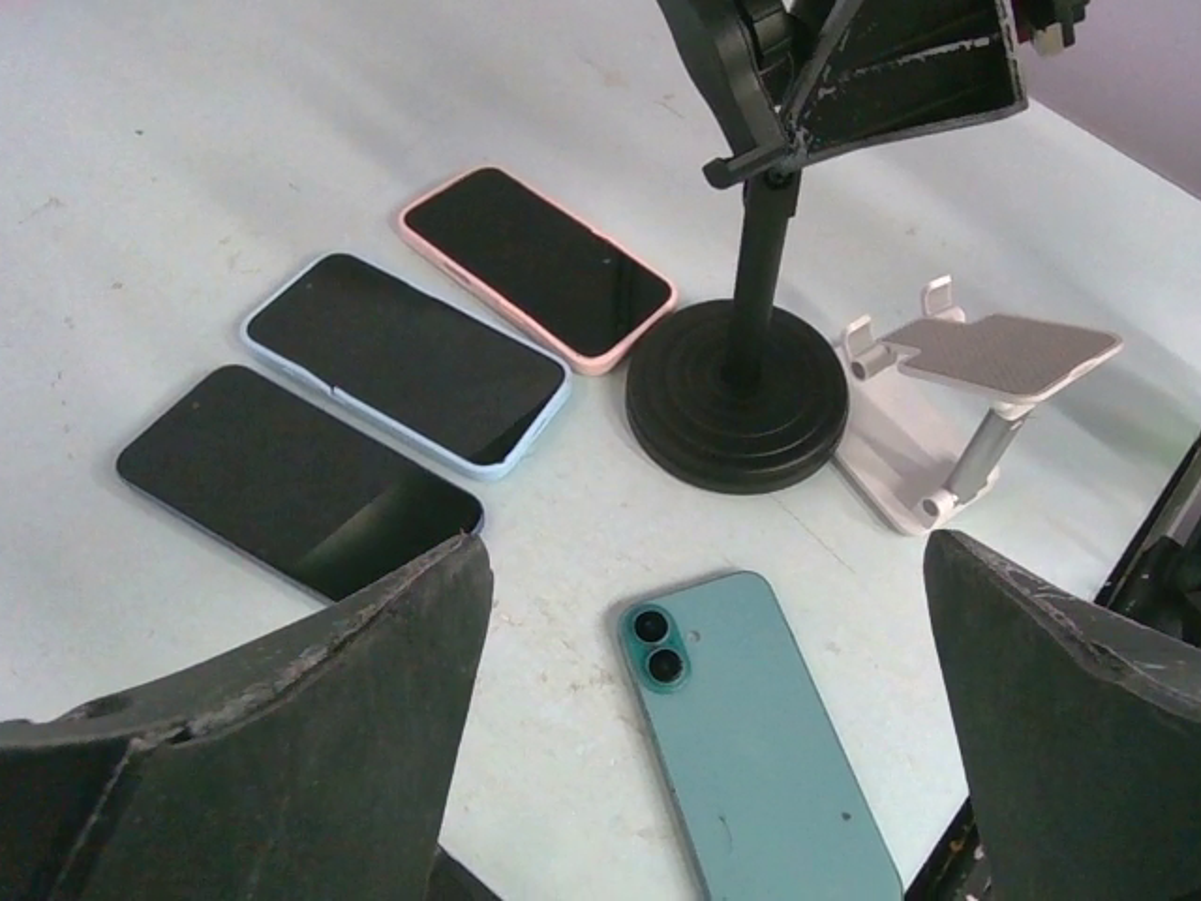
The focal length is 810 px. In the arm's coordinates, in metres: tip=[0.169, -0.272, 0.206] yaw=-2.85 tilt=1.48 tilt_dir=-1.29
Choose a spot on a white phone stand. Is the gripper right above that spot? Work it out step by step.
White phone stand: at (1008, 357)
Where the gripper would land: (626, 783)
Error right in the picture: about 0.135 m
Error up in the picture: about 0.140 m
Picture right, in the arm's axes = (cos(yaw), sin(yaw)) = (cos(-2.85), sin(-2.85)) = (-0.958, -0.287)
Picture up, in the arm's axes = (-sin(yaw), cos(yaw)) = (0.287, -0.958)
Move = error right * picture right + error up * picture up = 0.135 * (-0.958, -0.287) + 0.140 * (0.287, -0.958) = (-0.089, -0.173) m
New position = tip + move = (0.169, -0.272) + (-0.089, -0.173) = (0.080, -0.445) m
Length of the move = sqrt((-0.089)^2 + (-0.173)^2) = 0.195 m
Lined up (within 0.02 m)? 0.195 >= 0.02, so no
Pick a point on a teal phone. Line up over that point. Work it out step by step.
Teal phone: at (770, 806)
Where the gripper would land: (626, 783)
Error right in the picture: about 0.055 m
Error up in the picture: about -0.007 m
Picture right, in the arm's axes = (cos(yaw), sin(yaw)) = (cos(-2.85), sin(-2.85)) = (-0.958, -0.287)
Picture up, in the arm's axes = (-sin(yaw), cos(yaw)) = (0.287, -0.958)
Move = error right * picture right + error up * picture up = 0.055 * (-0.958, -0.287) + (-0.007) * (0.287, -0.958) = (-0.055, -0.009) m
New position = tip + move = (0.169, -0.272) + (-0.055, -0.009) = (0.114, -0.281) m
Length of the move = sqrt((-0.055)^2 + (-0.009)^2) = 0.056 m
Lined up before moving (within 0.02 m)? 0.056 >= 0.02, so no
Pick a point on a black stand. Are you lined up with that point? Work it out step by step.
Black stand: at (738, 376)
Where the gripper would land: (626, 783)
Error right in the picture: about 0.042 m
Error up in the picture: about 0.181 m
Picture right, in the arm's axes = (cos(yaw), sin(yaw)) = (cos(-2.85), sin(-2.85)) = (-0.958, -0.287)
Picture up, in the arm's axes = (-sin(yaw), cos(yaw)) = (0.287, -0.958)
Move = error right * picture right + error up * picture up = 0.042 * (-0.958, -0.287) + 0.181 * (0.287, -0.958) = (0.012, -0.185) m
New position = tip + move = (0.169, -0.272) + (0.012, -0.185) = (0.181, -0.457) m
Length of the move = sqrt(0.012^2 + (-0.185)^2) = 0.185 m
Lined up (within 0.02 m)? 0.185 >= 0.02, so no
